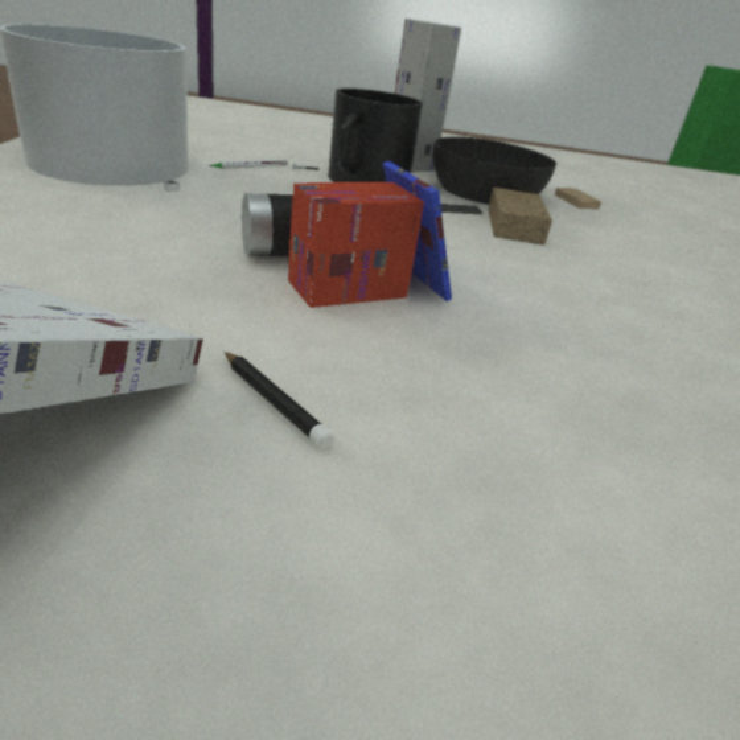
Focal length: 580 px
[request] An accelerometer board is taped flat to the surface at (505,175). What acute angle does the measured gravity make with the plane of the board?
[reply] about 6 degrees
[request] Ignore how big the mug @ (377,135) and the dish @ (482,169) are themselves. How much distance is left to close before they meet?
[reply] about 2.4 cm
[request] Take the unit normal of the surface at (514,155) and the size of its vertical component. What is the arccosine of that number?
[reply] about 82 degrees
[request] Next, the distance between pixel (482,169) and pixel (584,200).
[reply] about 14.8 cm
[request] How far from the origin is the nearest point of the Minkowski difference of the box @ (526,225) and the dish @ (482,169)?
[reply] about 1.0 cm
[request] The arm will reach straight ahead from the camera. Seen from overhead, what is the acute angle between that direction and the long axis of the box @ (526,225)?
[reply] about 2 degrees
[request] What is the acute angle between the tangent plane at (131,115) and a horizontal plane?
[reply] about 89 degrees
